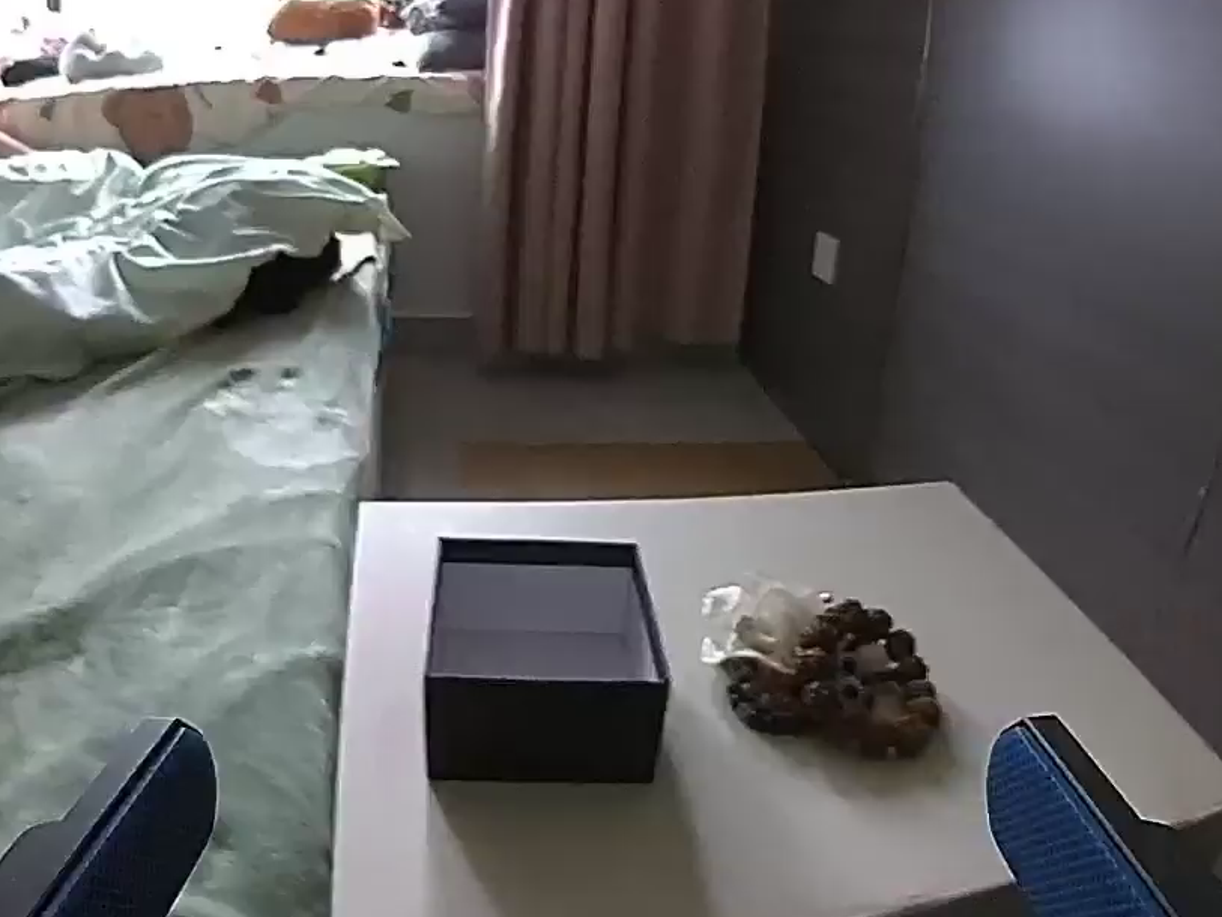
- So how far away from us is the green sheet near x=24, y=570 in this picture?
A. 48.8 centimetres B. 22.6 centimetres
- A
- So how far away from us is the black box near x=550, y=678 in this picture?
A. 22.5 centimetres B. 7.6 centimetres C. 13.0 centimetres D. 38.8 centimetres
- D
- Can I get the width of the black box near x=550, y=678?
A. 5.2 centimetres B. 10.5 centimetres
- B
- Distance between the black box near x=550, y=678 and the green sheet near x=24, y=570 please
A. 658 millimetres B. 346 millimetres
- B
